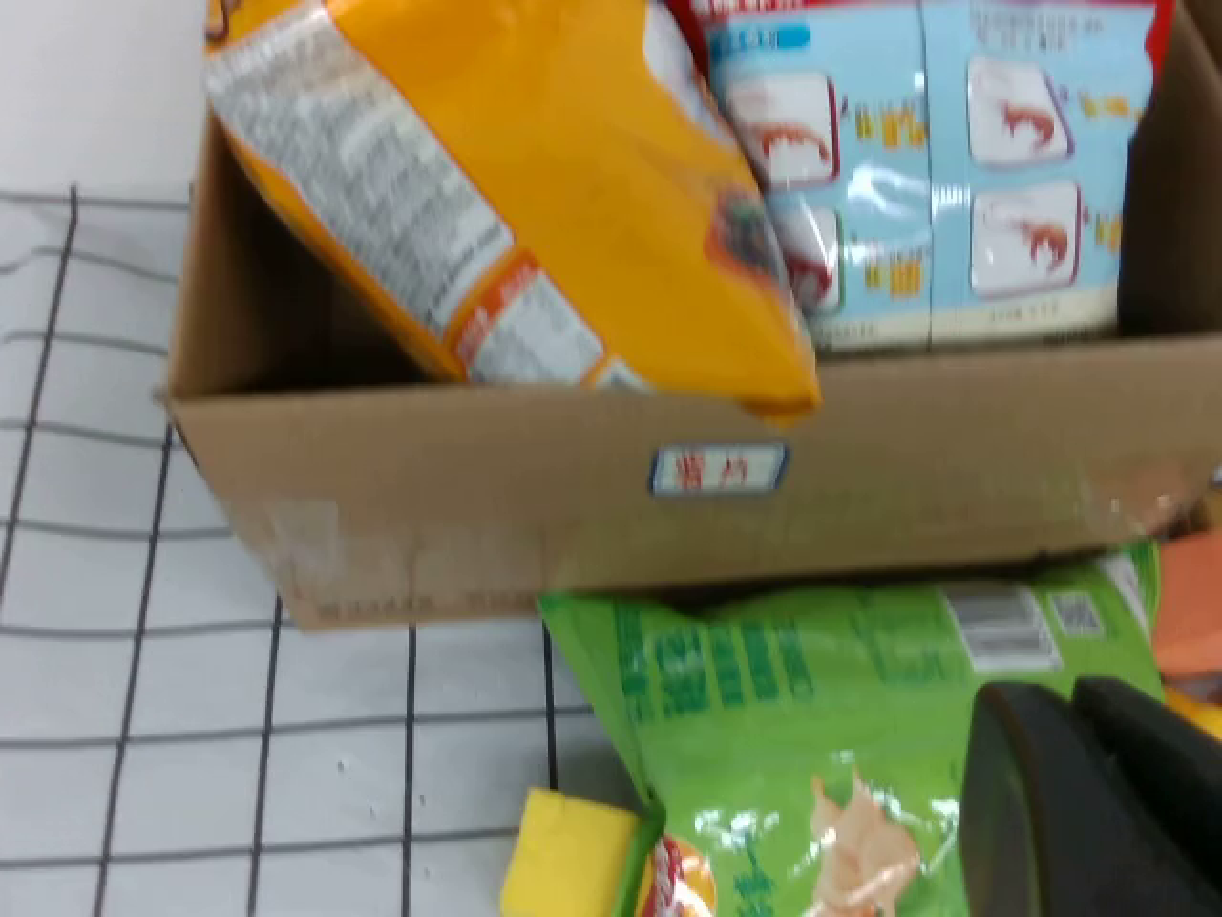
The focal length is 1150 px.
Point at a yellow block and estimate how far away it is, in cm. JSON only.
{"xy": [569, 854], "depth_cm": 34.1}
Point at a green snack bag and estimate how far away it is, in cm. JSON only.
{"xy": [787, 726], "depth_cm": 33.6}
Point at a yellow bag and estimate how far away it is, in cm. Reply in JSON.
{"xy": [520, 172], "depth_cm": 28.7}
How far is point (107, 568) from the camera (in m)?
0.429
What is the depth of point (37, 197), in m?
0.508
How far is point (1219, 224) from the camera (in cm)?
35.3
